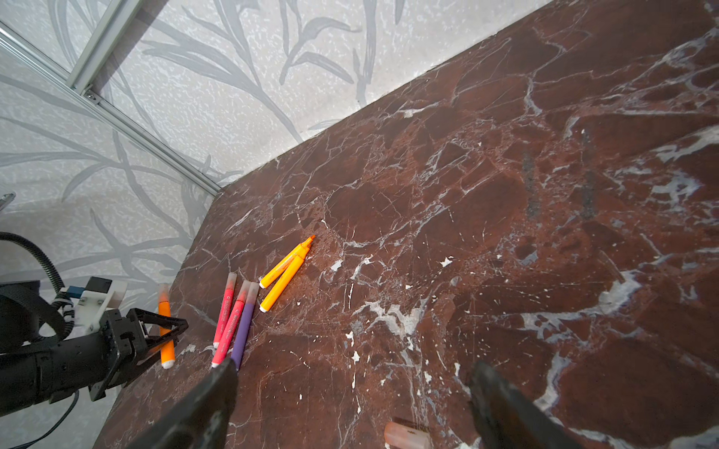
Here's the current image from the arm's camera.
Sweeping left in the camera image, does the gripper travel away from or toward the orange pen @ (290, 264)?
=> toward
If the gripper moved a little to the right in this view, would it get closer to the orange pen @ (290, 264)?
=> no
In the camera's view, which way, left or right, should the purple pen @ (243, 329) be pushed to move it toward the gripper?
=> right
